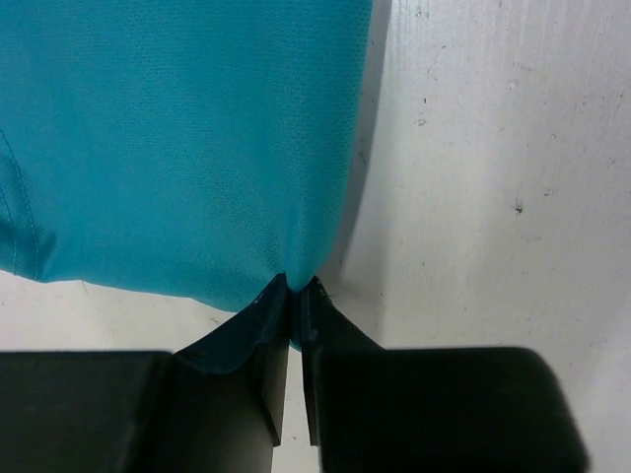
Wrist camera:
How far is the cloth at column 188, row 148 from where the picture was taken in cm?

13.8

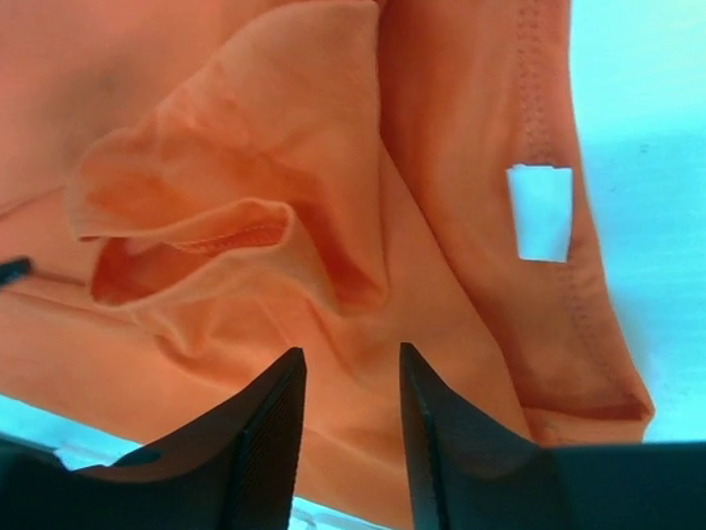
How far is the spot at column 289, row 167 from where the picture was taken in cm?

15.5

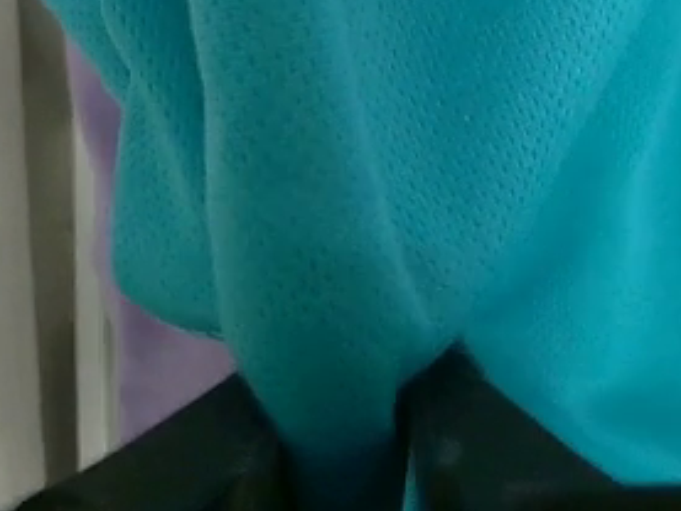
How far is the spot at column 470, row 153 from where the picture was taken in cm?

12.2

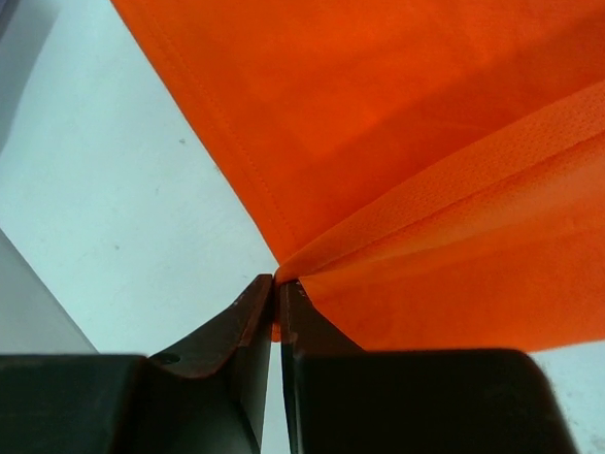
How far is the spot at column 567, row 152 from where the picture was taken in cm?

14.3

